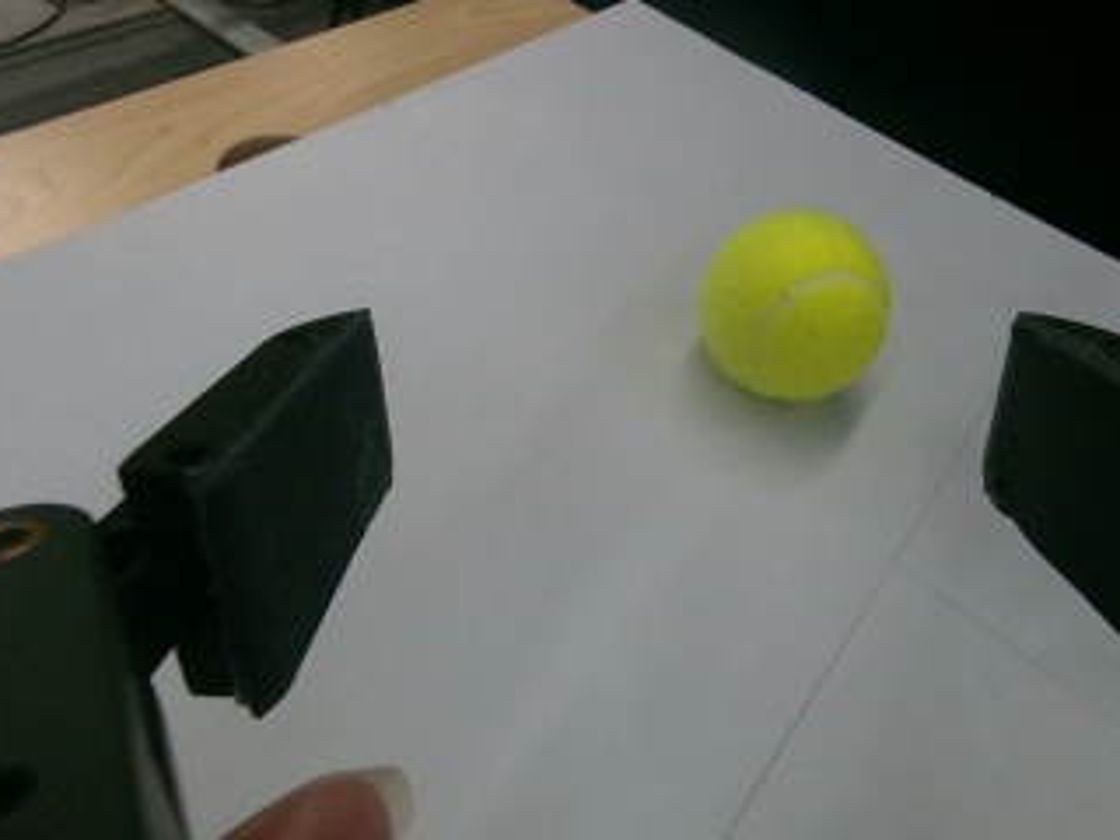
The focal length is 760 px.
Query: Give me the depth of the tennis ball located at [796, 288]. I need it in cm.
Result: The camera is 24.1cm from the tennis ball located at [796, 288].
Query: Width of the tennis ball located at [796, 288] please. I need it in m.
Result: roughly 0.063m
